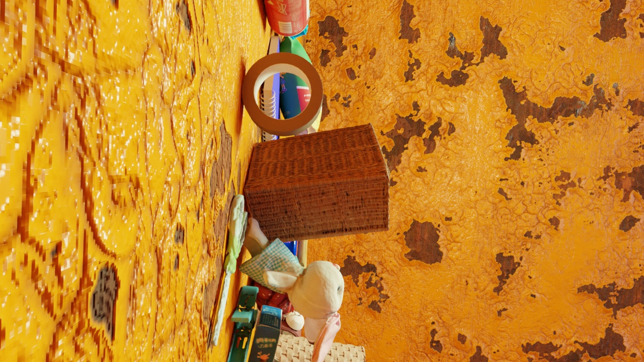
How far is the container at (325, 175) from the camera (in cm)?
65.6
